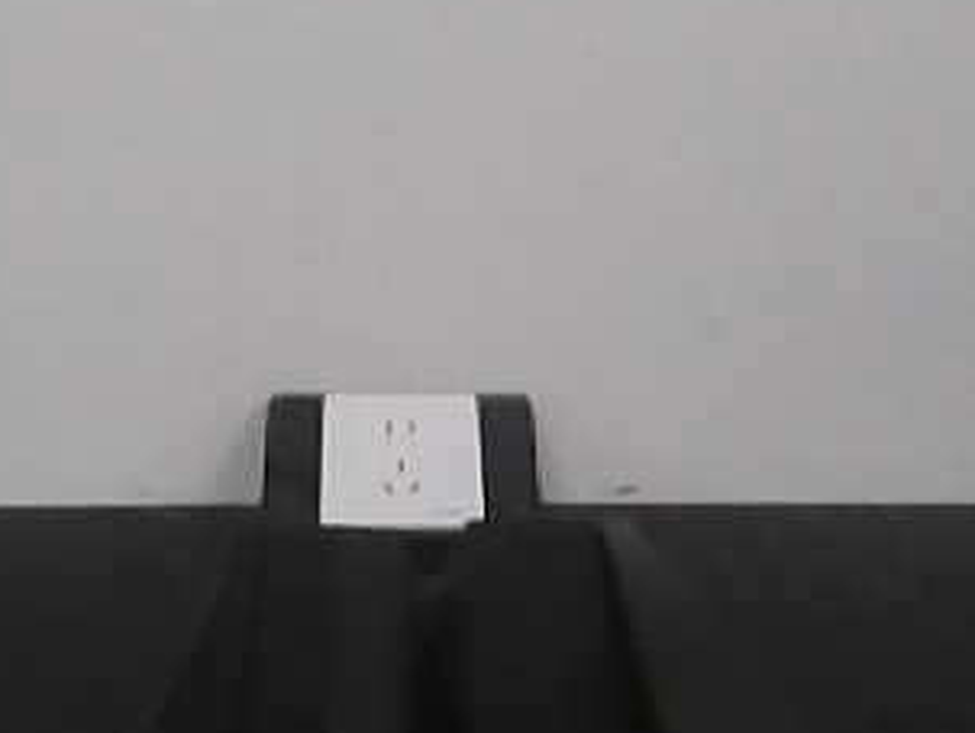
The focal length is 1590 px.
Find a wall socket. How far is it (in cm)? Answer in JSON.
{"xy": [398, 450], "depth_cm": 85.1}
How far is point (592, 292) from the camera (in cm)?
87.9
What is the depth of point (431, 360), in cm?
88.7
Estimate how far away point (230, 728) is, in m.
0.094
